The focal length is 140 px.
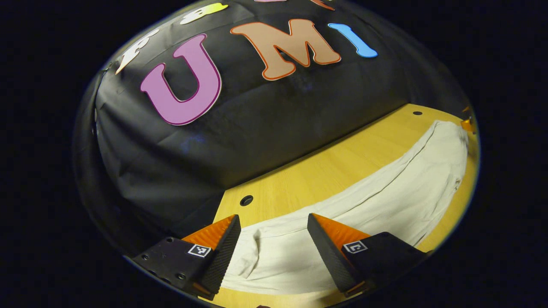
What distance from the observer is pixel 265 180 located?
19.33 inches

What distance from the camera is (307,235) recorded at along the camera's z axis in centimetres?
21.6

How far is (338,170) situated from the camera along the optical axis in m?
0.353

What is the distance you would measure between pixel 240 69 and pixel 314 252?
1.720 ft

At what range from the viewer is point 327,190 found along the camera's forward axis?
307 millimetres

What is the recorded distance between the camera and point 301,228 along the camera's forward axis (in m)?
0.237

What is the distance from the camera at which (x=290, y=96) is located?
0.391m

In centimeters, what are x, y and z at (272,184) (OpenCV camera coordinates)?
(-0.6, 10.3, 44.5)

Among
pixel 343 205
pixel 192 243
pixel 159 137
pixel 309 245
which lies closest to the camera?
pixel 192 243

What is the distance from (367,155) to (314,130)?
0.688 feet

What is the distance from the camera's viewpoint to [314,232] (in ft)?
0.360

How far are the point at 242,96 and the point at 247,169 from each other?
0.293 metres

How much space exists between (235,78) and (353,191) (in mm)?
455

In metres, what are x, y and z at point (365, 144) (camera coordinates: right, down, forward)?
(0.305, -0.047, 0.385)

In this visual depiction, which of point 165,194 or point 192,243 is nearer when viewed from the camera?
point 192,243

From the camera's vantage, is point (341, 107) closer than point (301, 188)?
No

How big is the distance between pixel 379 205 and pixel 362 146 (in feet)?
0.874

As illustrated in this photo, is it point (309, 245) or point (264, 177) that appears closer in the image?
point (309, 245)

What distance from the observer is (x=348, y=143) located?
442 millimetres

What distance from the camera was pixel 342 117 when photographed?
452 millimetres

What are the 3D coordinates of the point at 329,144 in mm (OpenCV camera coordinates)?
(217, -55, 500)

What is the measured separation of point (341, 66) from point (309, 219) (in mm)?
546

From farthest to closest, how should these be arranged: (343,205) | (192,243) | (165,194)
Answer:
1. (165,194)
2. (343,205)
3. (192,243)
